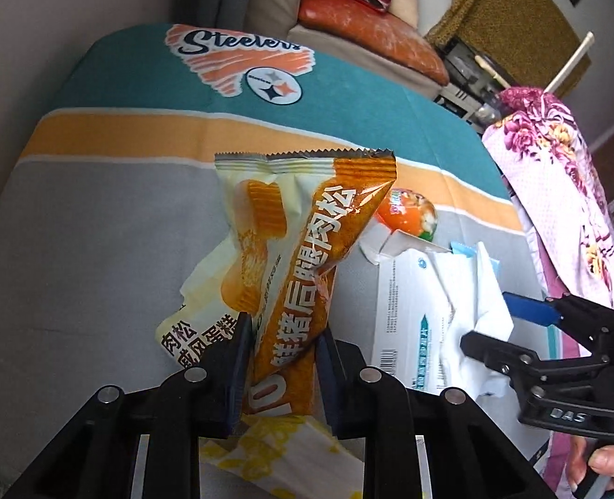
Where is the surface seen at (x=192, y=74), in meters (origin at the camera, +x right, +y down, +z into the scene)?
(-0.101, -0.163, 0.213)

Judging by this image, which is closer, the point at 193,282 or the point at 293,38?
the point at 193,282

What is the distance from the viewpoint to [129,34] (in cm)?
21.0

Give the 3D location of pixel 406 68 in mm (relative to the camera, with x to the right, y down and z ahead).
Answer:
(372, -642, 834)

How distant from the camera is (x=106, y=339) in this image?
0.119 metres

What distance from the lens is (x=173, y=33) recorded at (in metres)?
0.227

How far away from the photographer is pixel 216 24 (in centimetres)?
59.5

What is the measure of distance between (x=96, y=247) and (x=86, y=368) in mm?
71

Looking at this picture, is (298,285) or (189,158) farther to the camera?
(189,158)

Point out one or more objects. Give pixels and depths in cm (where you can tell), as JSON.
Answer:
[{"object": "orange cushion", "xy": [362, 26], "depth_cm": 71.6}, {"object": "cloth-covered table", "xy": [101, 274], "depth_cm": 13.0}, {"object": "box", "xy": [399, 311], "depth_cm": 18.9}, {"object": "pink floral cloth", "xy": [567, 190]}, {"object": "orange snack wrapper", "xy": [310, 250], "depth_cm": 9.1}]

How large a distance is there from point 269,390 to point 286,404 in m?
0.011

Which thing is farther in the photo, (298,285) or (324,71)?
(324,71)

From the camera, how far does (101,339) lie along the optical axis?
0.385 feet

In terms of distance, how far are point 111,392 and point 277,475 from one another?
98 mm

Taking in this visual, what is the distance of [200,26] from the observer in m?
0.593

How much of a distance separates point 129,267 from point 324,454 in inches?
5.83

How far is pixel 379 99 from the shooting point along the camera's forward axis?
309 millimetres

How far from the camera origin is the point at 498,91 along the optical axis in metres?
1.223
